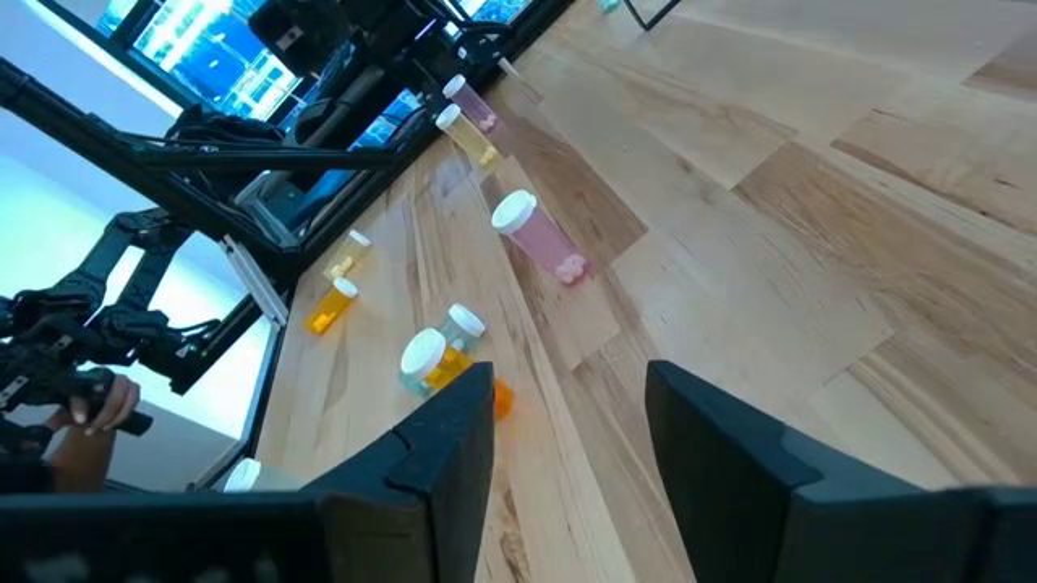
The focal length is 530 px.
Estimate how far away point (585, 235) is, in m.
0.339
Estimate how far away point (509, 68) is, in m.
0.639
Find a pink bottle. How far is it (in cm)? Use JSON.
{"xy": [520, 221], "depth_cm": 28.5}
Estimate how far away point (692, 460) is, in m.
0.083
